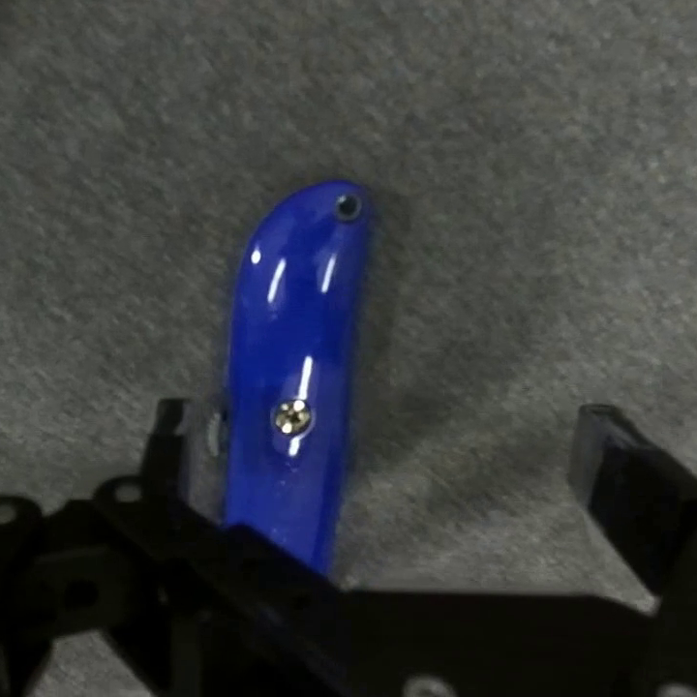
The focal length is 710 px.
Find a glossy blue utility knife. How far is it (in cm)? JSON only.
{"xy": [303, 262], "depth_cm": 17.0}
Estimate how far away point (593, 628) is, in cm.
8.9
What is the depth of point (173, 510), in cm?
11.0
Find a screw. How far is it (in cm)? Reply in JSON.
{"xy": [290, 419], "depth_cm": 18.1}
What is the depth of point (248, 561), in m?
0.091
